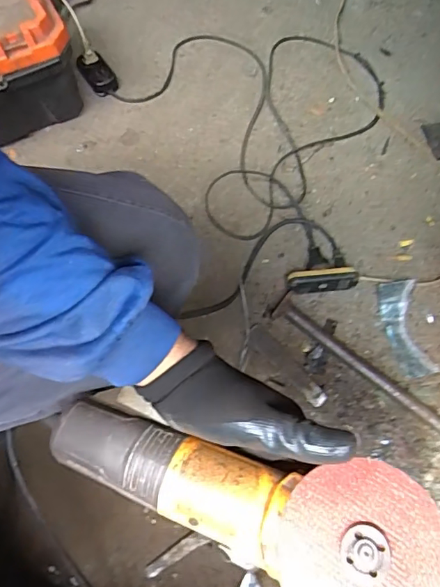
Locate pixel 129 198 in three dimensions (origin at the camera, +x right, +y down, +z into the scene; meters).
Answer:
(-0.081, -0.087, 0.425)

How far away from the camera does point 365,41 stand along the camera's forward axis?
0.971 m

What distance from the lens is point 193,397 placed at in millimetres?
328

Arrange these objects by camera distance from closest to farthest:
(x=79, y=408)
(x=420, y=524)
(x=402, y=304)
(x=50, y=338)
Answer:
1. (x=420, y=524)
2. (x=50, y=338)
3. (x=79, y=408)
4. (x=402, y=304)

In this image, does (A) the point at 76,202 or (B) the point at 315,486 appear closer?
(B) the point at 315,486

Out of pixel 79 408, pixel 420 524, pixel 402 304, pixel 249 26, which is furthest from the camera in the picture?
pixel 249 26

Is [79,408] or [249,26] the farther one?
[249,26]

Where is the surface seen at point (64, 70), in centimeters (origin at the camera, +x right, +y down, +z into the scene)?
(-25.8, -37.2, 76.6)

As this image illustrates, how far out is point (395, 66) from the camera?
3.152 ft

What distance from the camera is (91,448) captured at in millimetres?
372

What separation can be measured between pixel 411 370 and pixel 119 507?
0.442 m

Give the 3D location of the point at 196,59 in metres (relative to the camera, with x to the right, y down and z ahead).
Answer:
(-0.048, -0.487, 0.939)

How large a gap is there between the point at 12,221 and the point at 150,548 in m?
0.487

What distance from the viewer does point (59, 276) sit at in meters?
0.310

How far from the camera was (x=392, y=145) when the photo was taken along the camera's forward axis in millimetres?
853

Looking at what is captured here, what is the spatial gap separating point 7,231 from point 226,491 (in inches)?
8.92

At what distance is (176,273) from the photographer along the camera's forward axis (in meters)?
0.437

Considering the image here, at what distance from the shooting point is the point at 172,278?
43.6 centimetres

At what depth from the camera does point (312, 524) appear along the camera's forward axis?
0.301 m

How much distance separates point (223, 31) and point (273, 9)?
130 mm

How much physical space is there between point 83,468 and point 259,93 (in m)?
0.767

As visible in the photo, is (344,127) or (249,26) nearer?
(344,127)

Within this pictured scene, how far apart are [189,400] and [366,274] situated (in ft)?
1.703
